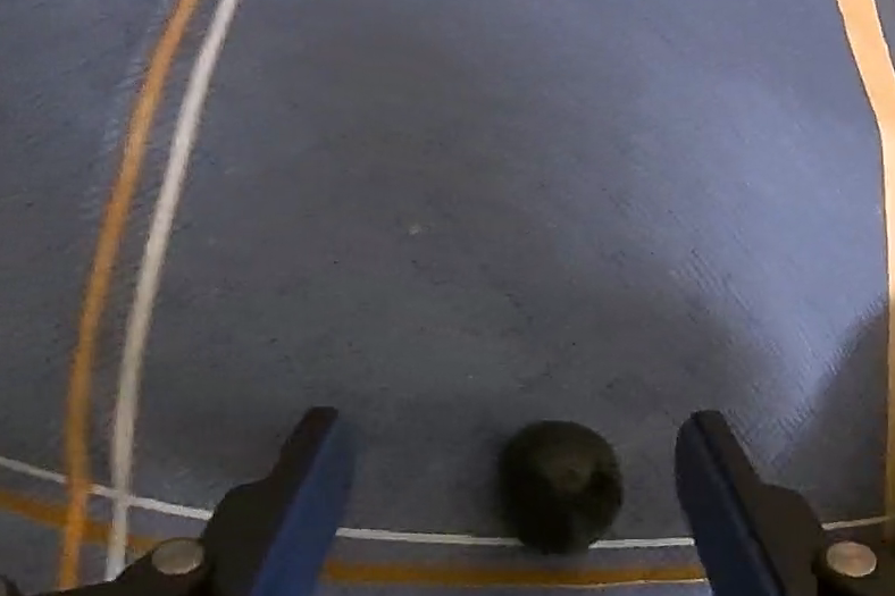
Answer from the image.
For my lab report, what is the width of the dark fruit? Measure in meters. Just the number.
0.024
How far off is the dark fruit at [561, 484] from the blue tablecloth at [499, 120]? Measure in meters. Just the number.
0.081
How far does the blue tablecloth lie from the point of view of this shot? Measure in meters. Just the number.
0.157
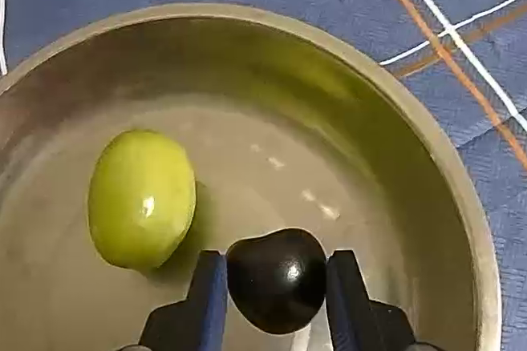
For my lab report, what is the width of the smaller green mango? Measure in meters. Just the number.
0.039
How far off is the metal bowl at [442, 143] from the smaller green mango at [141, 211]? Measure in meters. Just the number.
0.102
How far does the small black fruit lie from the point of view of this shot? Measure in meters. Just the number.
0.119
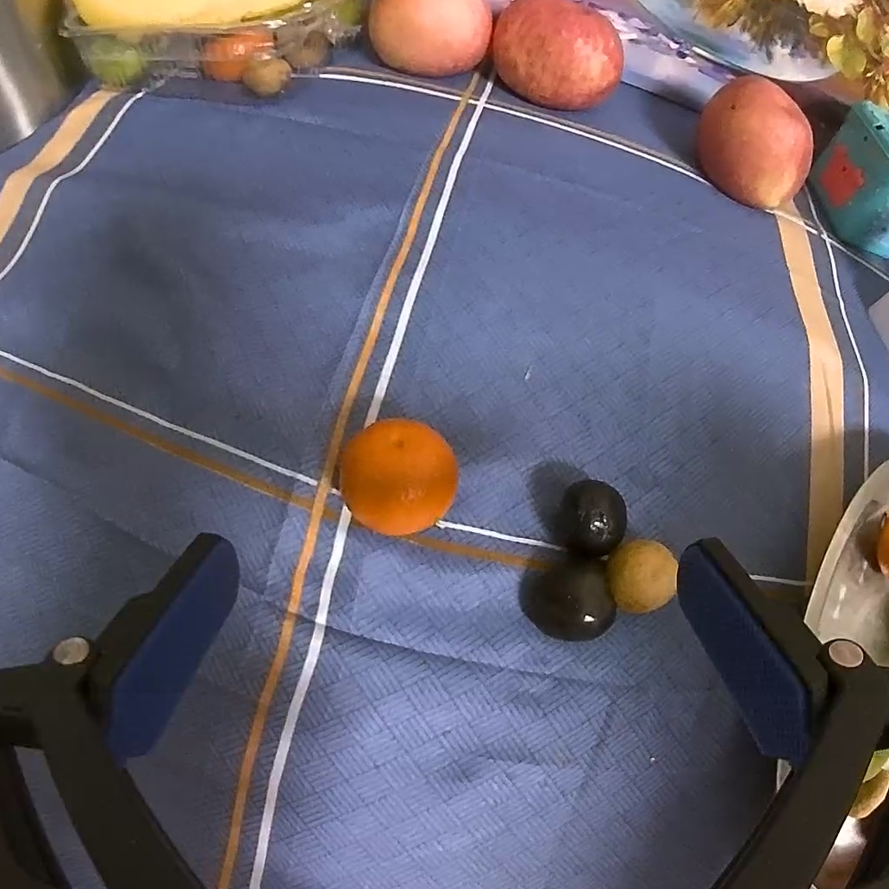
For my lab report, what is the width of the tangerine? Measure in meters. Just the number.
0.035
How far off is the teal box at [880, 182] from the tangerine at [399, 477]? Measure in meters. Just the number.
0.338
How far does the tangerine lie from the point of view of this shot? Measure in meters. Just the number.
0.151
